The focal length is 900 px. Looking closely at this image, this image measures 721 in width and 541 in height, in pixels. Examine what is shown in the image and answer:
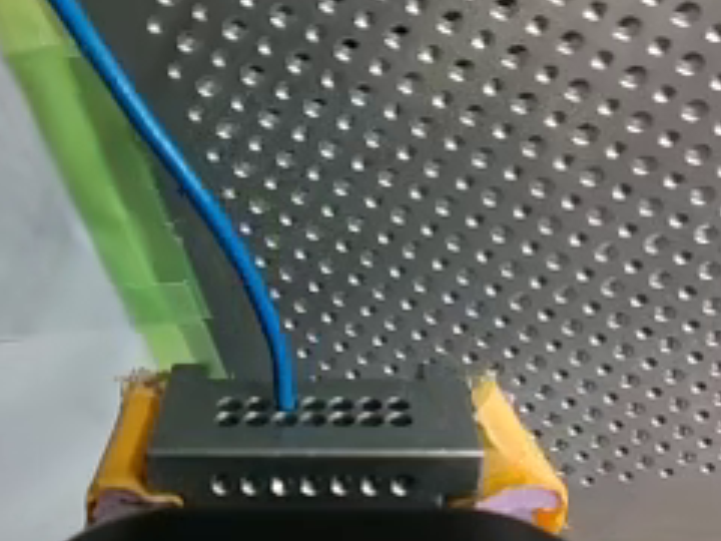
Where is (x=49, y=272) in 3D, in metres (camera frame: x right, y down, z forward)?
(-0.157, 0.001, 0.447)

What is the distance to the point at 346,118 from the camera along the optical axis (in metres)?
0.378

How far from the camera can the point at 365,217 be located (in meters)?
0.404

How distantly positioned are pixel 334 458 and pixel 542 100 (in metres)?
0.279

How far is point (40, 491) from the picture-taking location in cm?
56.4

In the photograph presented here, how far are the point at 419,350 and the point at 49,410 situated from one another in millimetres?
224

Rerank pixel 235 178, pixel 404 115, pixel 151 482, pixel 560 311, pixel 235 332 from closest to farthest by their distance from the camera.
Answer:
pixel 151 482 → pixel 404 115 → pixel 235 178 → pixel 560 311 → pixel 235 332

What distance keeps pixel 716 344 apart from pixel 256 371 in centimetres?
22.2

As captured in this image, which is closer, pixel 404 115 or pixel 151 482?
pixel 151 482

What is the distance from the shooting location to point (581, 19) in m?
0.341

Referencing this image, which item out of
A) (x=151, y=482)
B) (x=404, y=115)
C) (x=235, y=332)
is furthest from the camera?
(x=235, y=332)

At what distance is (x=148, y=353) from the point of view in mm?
473

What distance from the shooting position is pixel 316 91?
0.367 metres

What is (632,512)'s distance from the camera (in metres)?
0.511

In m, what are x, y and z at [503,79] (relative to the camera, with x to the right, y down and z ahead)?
(0.055, -0.074, 0.358)

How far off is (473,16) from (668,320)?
0.173 meters

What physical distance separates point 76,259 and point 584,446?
278 millimetres

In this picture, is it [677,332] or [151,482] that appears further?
[677,332]

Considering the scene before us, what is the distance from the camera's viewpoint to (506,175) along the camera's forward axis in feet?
1.263

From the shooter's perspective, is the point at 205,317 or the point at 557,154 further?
the point at 205,317

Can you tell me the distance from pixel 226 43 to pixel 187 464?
0.908 ft

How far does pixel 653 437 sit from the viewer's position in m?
0.472

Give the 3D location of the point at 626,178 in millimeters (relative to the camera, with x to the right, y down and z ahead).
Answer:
(108, -37, 380)
